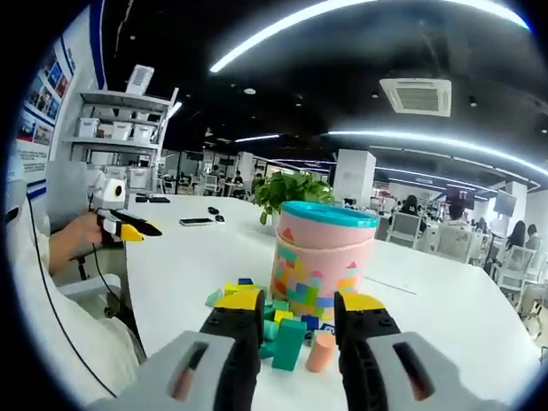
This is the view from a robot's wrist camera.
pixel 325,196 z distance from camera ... 0.77 m
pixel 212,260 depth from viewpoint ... 0.49 m
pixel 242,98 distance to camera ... 3.47 m
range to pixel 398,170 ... 4.97 m
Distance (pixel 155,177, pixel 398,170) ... 6.28 m
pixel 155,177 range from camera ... 1.90 m
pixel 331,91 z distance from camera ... 2.60 m
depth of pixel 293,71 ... 2.28 m
